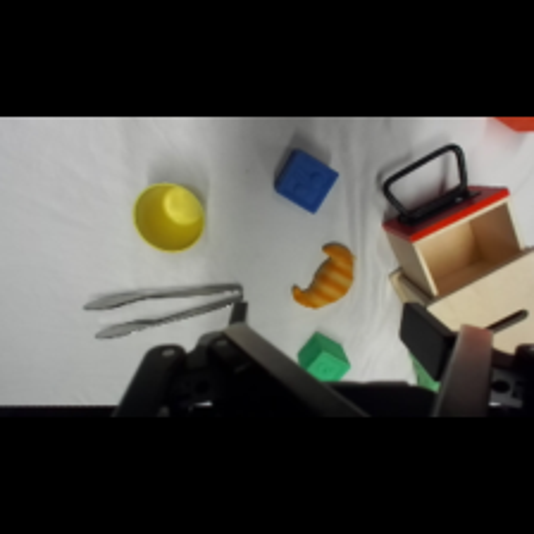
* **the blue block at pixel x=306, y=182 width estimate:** 62 mm
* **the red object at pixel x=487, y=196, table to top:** 89 mm
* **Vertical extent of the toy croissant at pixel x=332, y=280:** 27 mm
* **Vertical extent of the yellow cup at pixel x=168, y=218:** 69 mm
